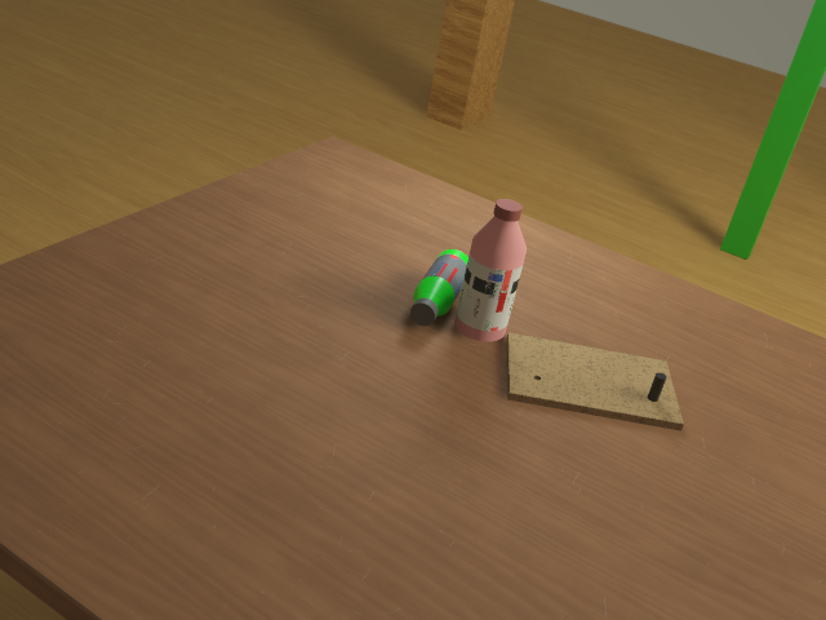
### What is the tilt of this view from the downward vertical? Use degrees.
58°

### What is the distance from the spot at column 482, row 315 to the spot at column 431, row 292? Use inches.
2.6 inches

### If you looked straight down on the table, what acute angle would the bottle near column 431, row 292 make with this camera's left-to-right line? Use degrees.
72°

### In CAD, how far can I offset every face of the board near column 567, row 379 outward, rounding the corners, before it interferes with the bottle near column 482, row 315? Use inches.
0.2 inches

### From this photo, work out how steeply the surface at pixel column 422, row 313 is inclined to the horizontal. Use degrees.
90°

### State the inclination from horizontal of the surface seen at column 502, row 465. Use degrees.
0°

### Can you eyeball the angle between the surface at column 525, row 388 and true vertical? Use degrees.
89°

